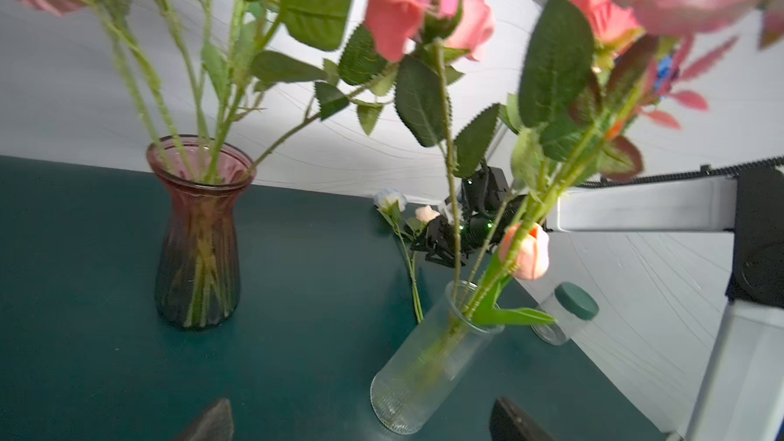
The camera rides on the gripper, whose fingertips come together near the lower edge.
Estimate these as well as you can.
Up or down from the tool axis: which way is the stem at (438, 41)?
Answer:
up
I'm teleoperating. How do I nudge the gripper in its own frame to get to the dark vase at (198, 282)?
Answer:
left: 192 mm, down: 103 mm, forward: 236 mm
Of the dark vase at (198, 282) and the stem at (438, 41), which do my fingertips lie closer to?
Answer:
stem
